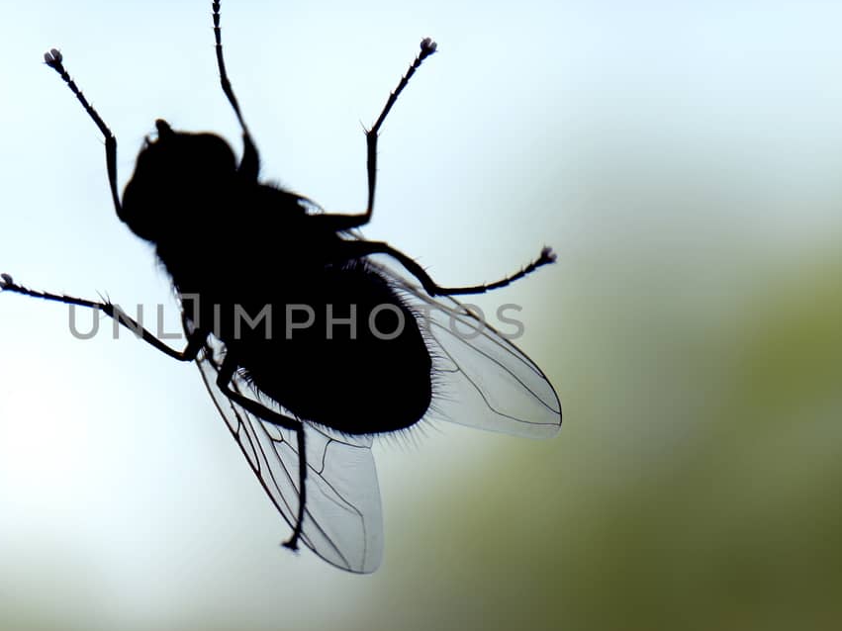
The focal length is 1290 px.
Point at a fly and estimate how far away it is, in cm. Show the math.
Location: (313, 324)
Edges: (60, 53), (516, 433)
Span in the image = sqrt((516 - 60)^2 + (433 - 53)^2) = 594 px
Real span ≈ 1.2 cm
Distance from the camera = focal length * real span / span in the image = 1290 * 1.2 / 594 = 2.6 cm
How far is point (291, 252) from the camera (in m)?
0.027
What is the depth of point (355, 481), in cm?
2.7
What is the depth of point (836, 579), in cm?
3.8
